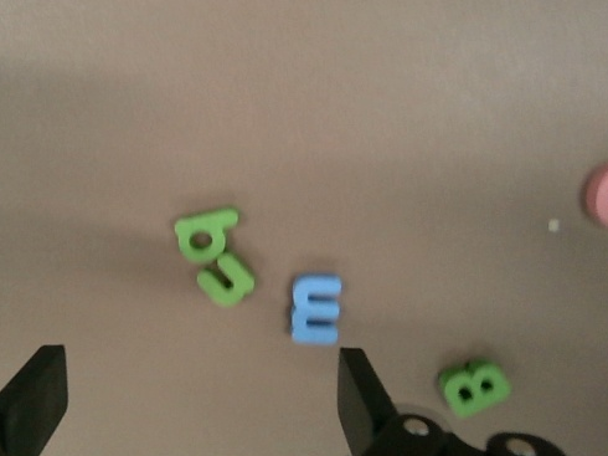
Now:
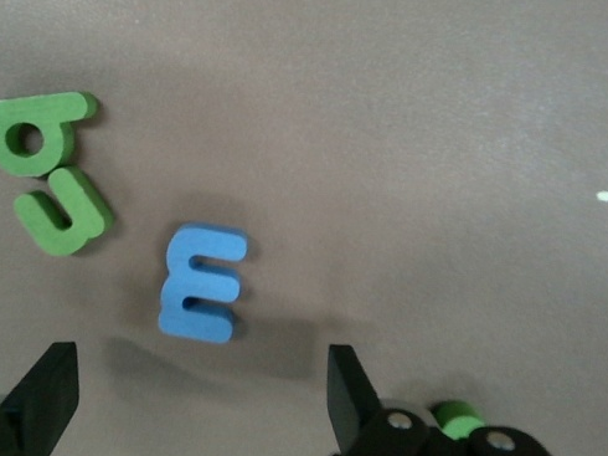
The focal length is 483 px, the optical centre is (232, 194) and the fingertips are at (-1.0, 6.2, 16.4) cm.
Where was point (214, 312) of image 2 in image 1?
[325, 325]
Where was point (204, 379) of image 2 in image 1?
[323, 367]
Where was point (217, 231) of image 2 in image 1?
[323, 279]
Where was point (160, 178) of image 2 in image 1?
[282, 250]
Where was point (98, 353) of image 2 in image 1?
[257, 360]
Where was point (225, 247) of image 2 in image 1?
[328, 288]
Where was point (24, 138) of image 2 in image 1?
[199, 238]
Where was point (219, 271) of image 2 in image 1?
[325, 302]
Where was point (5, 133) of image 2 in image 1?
[189, 238]
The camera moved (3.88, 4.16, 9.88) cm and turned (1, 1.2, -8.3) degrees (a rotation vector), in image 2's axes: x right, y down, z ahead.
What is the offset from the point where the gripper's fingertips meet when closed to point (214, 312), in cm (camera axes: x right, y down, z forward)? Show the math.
Same point in image 1: (325, 325)
Lens distortion: small
Corrected for the turn = (325, 325) rotated by (-1, -1.2, 8.3) degrees = (295, 345)
Parallax in x = 295 - 214 = 81 px
Pixels from centre = 295 - 232 = 63 px
Depth = (focal length · move right - pixels from centre · move ahead) / parallax = (483 · 3.88 - 63 · 9.88) / 81 = (1874.04 - 622.44) / 81 = 1251.6 / 81 = 15.5 cm
Right of the camera = (x - centre x) · depth / focal length = (214 - 232) · 15.5 / 483 = -0.6 cm
Down from the camera = (y - centre y) · depth / focal length = (312 - 194) · 15.5 / 483 = 3.8 cm
Offset = (right, down, depth) - fingertips = (-0.6, 3.8, 15.5) - (-1.0, 6.2, 16.4) = (0.4, -2.4, -0.9) cm
Would the fingertips close on that exact spot? no
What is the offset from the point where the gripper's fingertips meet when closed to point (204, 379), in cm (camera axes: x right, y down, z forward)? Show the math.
Same point in image 1: (323, 367)
Lens distortion: small
Corrected for the turn = (323, 367) rotated by (-1, -1.2, 8.3) degrees = (287, 387)
Parallax in x = 287 - 204 = 83 px
Pixels from centre = 287 - 232 = 55 px
Depth = (focal length · move right - pixels from centre · move ahead) / parallax = (483 · 3.88 - 55 · 9.88) / 83 = (1874.04 - 543.4) / 83 = 1330.64 / 83 = 16.0 cm
Right of the camera = (x - centre x) · depth / focal length = (204 - 232) · 16.0 / 483 = -0.9 cm
Down from the camera = (y - centre y) · depth / focal length = (379 - 194) · 16.0 / 483 = 6.1 cm
Offset = (right, down, depth) - fingertips = (-0.9, 6.1, 16.0) - (-1.0, 6.2, 16.4) = (0.1, -0.1, -0.4) cm
Would the fingertips close on that exact spot? yes
